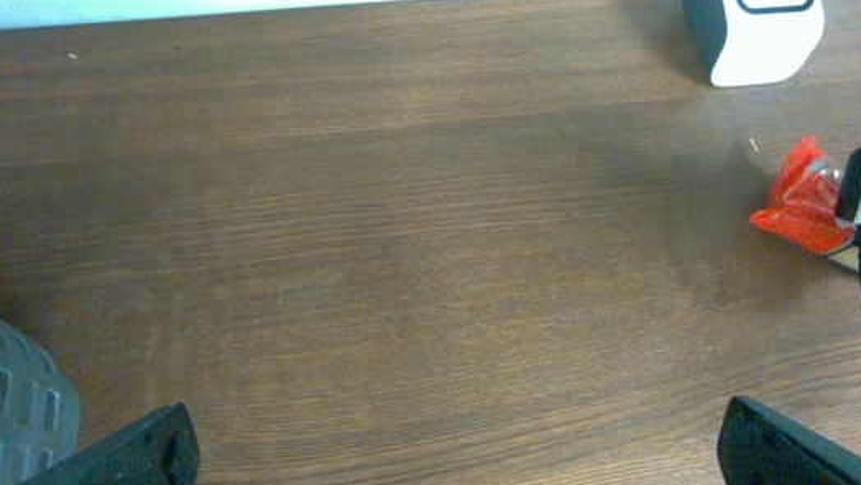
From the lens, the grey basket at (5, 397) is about 25.8 cm away.
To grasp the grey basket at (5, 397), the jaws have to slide left.
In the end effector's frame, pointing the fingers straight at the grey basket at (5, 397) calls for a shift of 22.3 cm left and 11.0 cm down.
